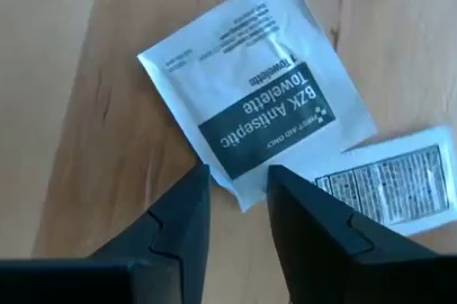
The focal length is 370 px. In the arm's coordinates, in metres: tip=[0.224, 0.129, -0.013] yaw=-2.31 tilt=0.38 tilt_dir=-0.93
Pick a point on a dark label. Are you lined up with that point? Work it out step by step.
Dark label: at (283, 112)
Going straight down, the gripper lands at: (244, 178)
Gap right in the picture ≈ 0.009 m
Gap up in the picture ≈ 0.019 m
Picture right, in the arm's axes = (cos(yaw), sin(yaw)) = (cos(-2.31), sin(-2.31)) = (-0.674, -0.739)
Picture up, in the arm's axes = (-sin(yaw), cos(yaw)) = (0.739, -0.674)
Move = gap right * picture right + gap up * picture up = 0.009 * (-0.674, -0.739) + 0.019 * (0.739, -0.674) = (0.008, -0.019) m
New position = tip + move = (0.224, 0.129) + (0.008, -0.019) = (0.232, 0.110) m
Distance to move = sqrt(0.008^2 + (-0.019)^2) = 0.021 m
Lined up (within 0.02 m)? 0.021 >= 0.02, so no
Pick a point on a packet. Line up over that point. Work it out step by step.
Packet: at (248, 72)
Going straight down, the gripper lands at: (244, 178)
Gap right in the picture ≈ -0.001 m
Gap up in the picture ≈ 0.030 m
Picture right, in the arm's axes = (cos(yaw), sin(yaw)) = (cos(-2.31), sin(-2.31)) = (-0.674, -0.739)
Picture up, in the arm's axes = (-sin(yaw), cos(yaw)) = (0.739, -0.674)
Move = gap right * picture right + gap up * picture up = -0.001 * (-0.674, -0.739) + 0.030 * (0.739, -0.674) = (0.023, -0.019) m
New position = tip + move = (0.224, 0.129) + (0.023, -0.019) = (0.247, 0.110) m
Distance to move = sqrt(0.023^2 + (-0.019)^2) = 0.030 m
Lined up before moving (within 0.02 m)? 0.030 >= 0.02, so no
